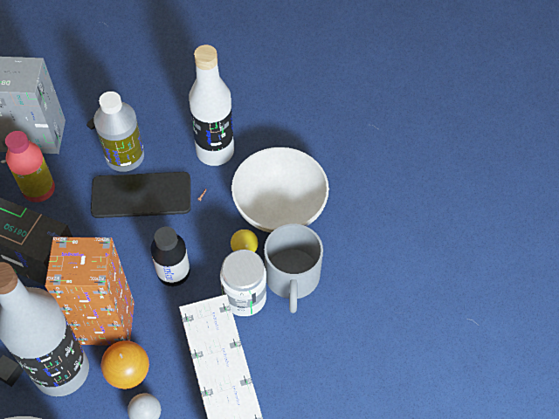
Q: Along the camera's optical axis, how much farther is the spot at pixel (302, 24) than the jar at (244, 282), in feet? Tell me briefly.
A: Estimated 1.2 feet.
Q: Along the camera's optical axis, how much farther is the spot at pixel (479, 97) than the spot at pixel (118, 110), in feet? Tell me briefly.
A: Estimated 0.6 feet.
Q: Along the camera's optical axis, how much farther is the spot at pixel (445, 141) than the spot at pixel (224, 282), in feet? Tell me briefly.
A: Estimated 0.7 feet.
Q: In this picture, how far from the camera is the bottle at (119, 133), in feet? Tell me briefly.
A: About 4.0 feet.
